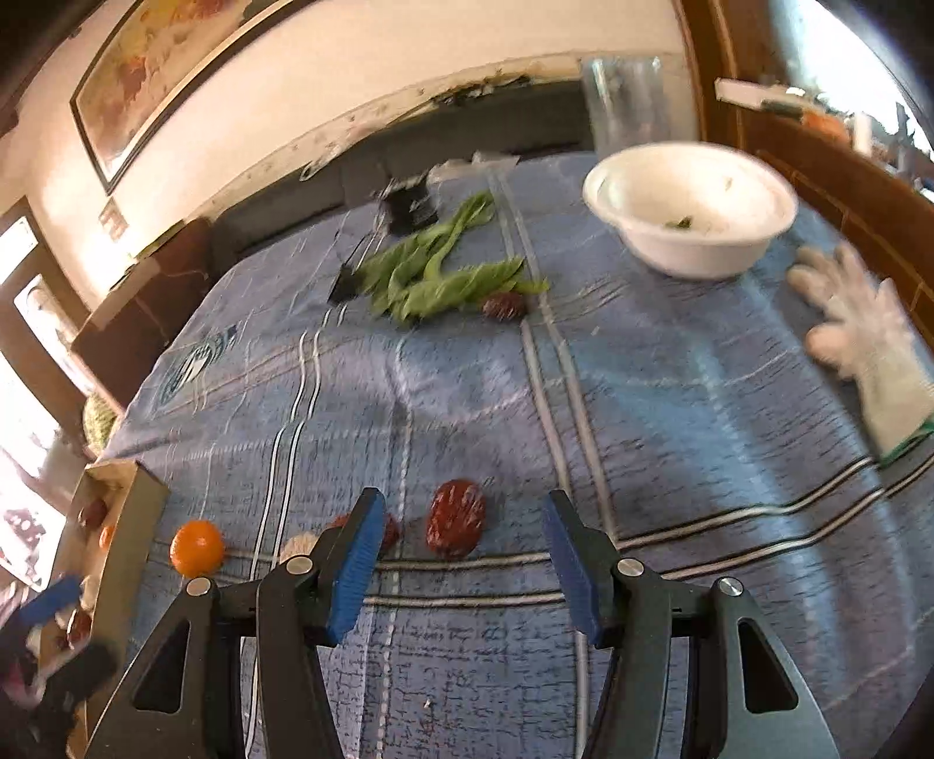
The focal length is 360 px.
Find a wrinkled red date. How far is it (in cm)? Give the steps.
Position in the image: (459, 504)
Edge pixels: (429, 513), (483, 524)
Size in pixels = sqrt((483 - 429)^2 + (524 - 513)^2) = 55 px
Real size ≈ 2.1 cm
Distance = focal length * real size / size in pixels = 360 * 2.1 / 55 = 13.7 cm
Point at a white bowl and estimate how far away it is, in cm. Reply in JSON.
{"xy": [737, 201], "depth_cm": 17.4}
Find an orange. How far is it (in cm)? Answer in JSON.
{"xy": [196, 552], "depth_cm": 14.1}
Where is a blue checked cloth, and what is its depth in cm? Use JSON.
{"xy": [669, 401], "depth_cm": 13.2}
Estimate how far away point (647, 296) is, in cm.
18.2
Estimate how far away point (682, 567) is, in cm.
9.7
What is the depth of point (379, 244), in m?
0.36
